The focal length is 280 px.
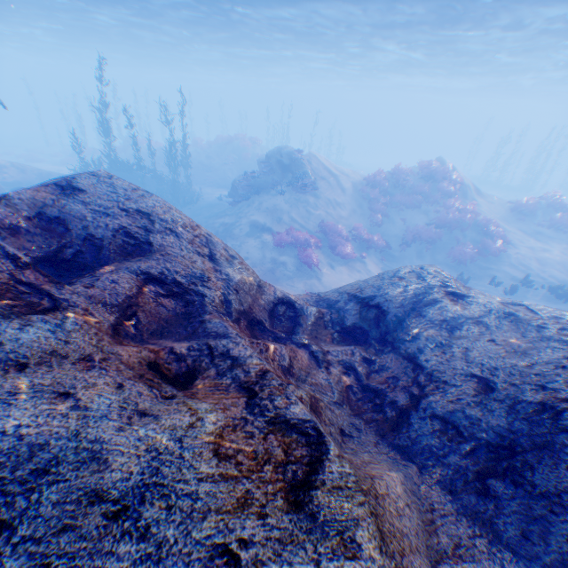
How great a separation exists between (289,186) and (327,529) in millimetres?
18148

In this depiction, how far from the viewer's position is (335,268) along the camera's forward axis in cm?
1455

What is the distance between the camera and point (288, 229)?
1617 cm

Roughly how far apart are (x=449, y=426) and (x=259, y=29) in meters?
31.4

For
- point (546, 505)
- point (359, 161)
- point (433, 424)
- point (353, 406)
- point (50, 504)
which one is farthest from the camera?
point (359, 161)

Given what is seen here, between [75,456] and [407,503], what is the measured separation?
9.42 feet

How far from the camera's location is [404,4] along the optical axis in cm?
1697

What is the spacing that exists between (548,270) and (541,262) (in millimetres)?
647

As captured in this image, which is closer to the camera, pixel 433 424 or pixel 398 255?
pixel 433 424

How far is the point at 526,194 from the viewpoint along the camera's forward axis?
36.8 metres

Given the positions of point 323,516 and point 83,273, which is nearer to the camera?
point 323,516

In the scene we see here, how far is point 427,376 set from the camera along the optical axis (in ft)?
14.7

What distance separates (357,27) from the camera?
21719 millimetres

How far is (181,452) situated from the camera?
81.5 inches

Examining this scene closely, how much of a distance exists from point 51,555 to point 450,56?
3948 cm

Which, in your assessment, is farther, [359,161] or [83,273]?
[359,161]

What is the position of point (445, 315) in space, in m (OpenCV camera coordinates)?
(3.34, 0.65, 5.85)

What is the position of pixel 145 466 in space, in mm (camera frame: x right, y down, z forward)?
(-926, 1224, 1906)

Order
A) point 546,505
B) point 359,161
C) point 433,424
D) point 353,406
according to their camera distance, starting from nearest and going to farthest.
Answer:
point 546,505, point 433,424, point 353,406, point 359,161

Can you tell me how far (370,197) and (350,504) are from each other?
19136 millimetres

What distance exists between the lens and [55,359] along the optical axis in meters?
2.50

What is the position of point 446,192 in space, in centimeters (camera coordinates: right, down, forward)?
(1055, -595, 1839)

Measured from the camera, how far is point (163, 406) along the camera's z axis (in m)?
2.46
